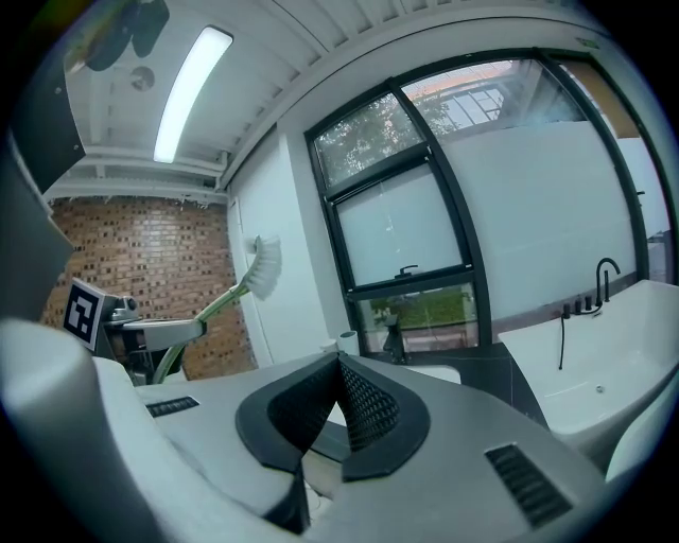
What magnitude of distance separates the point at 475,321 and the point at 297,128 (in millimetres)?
2597

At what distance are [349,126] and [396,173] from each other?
791 millimetres

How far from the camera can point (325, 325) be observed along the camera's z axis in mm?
1201

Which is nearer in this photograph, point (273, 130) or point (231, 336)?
point (273, 130)

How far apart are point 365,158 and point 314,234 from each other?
851 mm

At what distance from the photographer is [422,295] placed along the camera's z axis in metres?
1.159

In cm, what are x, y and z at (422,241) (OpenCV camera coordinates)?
(63.9, -22.9, 111.6)

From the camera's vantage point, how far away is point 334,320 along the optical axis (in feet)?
4.210

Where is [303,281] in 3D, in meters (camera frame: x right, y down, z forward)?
(-0.281, 0.083, 1.291)

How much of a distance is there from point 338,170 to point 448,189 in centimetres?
100.3

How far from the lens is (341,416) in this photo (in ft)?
1.362

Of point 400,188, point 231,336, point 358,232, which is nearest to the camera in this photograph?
point 400,188

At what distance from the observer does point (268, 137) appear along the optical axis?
4.903ft

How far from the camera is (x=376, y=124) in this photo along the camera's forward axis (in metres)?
1.172

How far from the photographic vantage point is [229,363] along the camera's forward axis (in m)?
1.687

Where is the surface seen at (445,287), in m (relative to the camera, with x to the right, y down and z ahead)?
(0.801, 0.123, 1.066)

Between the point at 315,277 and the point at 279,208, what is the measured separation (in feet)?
2.512

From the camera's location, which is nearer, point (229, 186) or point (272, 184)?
point (272, 184)

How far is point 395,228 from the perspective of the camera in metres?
1.220

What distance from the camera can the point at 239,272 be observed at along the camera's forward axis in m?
2.010

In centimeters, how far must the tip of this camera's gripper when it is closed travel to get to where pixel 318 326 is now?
120.8

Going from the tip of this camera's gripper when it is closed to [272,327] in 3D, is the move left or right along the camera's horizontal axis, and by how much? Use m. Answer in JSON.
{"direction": "left", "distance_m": 0.723}

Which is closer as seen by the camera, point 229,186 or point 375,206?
point 375,206

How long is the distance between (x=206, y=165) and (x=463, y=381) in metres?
2.980

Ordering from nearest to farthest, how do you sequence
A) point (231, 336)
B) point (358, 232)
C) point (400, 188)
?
1. point (400, 188)
2. point (358, 232)
3. point (231, 336)

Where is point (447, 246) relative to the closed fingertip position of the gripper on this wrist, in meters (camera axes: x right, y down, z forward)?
(0.799, -0.235, 0.918)

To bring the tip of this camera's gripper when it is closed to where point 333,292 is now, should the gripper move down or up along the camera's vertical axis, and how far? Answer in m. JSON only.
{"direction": "down", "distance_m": 0.125}
